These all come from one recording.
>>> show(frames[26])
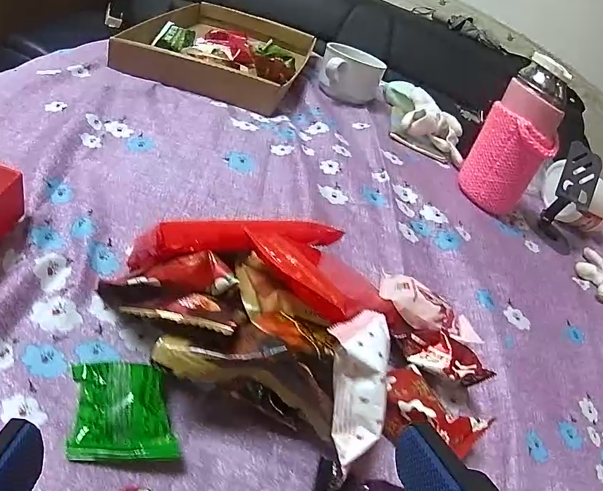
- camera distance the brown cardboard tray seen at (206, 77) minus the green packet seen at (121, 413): 0.27 m
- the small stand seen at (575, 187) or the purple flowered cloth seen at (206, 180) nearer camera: the purple flowered cloth
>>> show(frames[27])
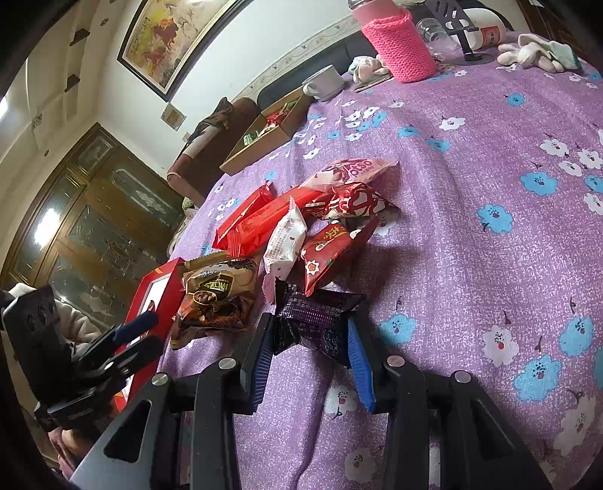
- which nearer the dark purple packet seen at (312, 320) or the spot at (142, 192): the dark purple packet seen at (312, 320)
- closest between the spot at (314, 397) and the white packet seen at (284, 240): the spot at (314, 397)
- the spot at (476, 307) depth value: 0.08 m
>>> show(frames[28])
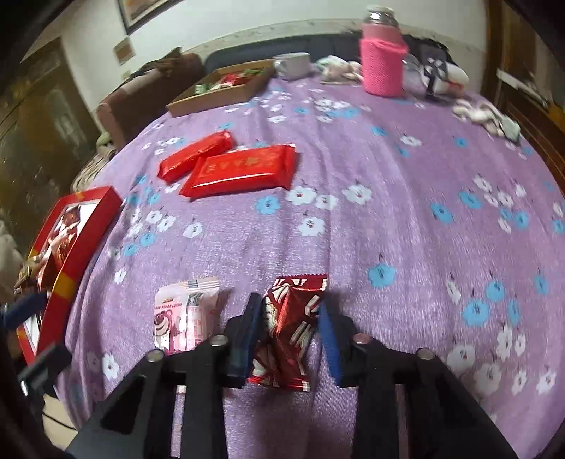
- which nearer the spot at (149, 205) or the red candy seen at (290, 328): the red candy seen at (290, 328)
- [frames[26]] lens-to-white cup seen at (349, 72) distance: 0.52 m
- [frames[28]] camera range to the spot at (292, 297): 0.11 m
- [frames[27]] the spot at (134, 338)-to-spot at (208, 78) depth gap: 1.26 m
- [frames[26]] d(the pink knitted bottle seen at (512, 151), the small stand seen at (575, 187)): 0.13 m
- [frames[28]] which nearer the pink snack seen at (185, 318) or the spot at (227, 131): the pink snack seen at (185, 318)
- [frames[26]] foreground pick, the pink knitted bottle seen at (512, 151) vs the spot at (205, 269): the spot at (205, 269)
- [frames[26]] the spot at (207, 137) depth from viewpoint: 0.36 m
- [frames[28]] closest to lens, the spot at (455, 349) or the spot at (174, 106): the spot at (455, 349)
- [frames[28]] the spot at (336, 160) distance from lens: 0.20 m
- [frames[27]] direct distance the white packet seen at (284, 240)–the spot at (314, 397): 0.10 m
